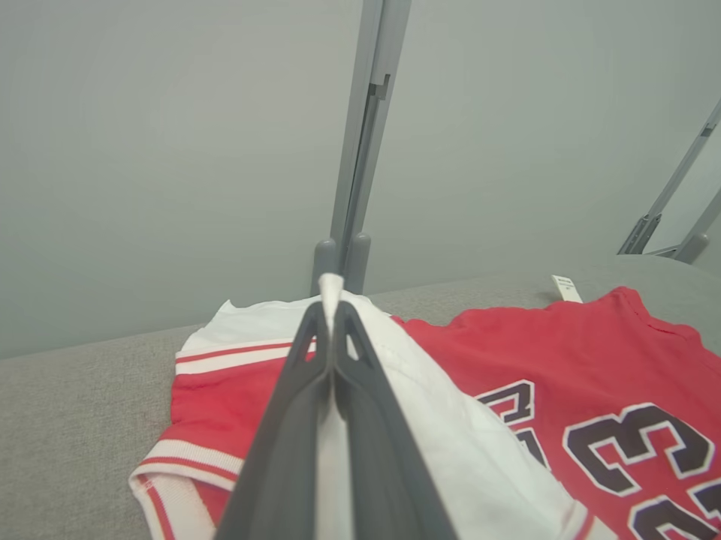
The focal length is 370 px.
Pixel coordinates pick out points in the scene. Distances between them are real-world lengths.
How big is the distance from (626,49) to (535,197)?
1.079 ft

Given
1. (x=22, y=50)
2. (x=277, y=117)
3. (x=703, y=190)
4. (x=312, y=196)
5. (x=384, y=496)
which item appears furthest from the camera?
(x=703, y=190)

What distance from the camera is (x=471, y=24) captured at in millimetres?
557

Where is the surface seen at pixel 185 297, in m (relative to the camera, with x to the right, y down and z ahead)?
(-0.286, 0.046, 0.592)

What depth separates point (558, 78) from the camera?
0.70 metres

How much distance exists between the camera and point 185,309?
0.61 m

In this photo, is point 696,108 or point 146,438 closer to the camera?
point 146,438

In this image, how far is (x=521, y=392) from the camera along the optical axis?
23.5 cm

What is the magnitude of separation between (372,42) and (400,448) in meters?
0.56

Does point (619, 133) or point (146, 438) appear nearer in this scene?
point (146, 438)

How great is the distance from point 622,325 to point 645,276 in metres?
0.19

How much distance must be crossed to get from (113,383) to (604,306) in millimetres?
408

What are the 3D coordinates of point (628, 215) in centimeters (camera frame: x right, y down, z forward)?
(78.5, -15.9, 112.1)

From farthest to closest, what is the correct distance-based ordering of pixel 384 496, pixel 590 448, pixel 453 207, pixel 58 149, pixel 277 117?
pixel 453 207
pixel 277 117
pixel 58 149
pixel 590 448
pixel 384 496

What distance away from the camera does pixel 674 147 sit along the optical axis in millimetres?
1008

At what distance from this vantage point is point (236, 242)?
0.58 meters

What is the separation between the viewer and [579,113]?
0.78 meters

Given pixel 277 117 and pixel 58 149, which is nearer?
pixel 58 149

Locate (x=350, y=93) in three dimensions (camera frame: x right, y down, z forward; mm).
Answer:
(-15, -254, 529)

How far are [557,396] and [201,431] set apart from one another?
8.09 inches

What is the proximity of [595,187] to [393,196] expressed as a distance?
1.966 ft

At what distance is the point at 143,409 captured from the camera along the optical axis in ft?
0.67

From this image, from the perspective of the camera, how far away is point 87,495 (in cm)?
16.1
